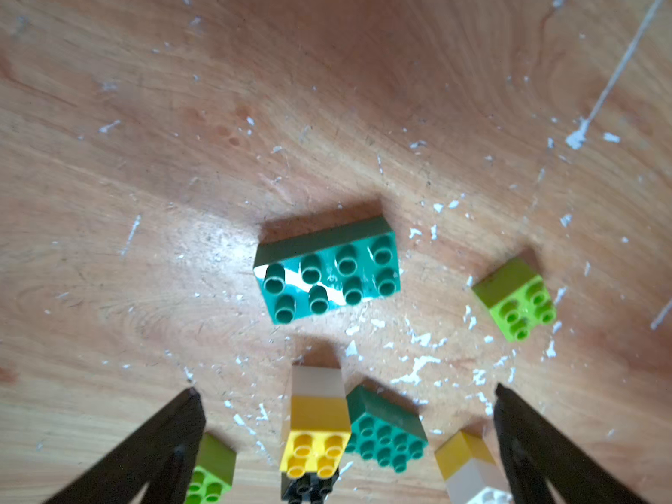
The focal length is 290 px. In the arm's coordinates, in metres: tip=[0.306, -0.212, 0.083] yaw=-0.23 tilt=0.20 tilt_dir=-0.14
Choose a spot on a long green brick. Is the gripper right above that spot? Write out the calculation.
Long green brick: pixel (326, 274)
Going straight down, the gripper lands at: (325, 311)
Gap right in the picture ≈ 0.002 m
Gap up in the picture ≈ 0.017 m
Picture right, in the arm's axes = (cos(yaw), sin(yaw)) = (cos(-0.23), sin(-0.23)) = (0.974, -0.228)
Picture up, in the arm's axes = (-sin(yaw), cos(yaw)) = (0.228, 0.974)
Move = gap right * picture right + gap up * picture up = 0.002 * (0.974, -0.228) + 0.017 * (0.228, 0.974) = (0.006, 0.016) m
Goal = tip + move = (0.306, -0.212) + (0.006, 0.016) = (0.312, -0.196) m
Length of the move = sqrt(0.006^2 + 0.016^2) = 0.017 m
Lined up (within 0.02 m)? 0.017 < 0.02, so yes
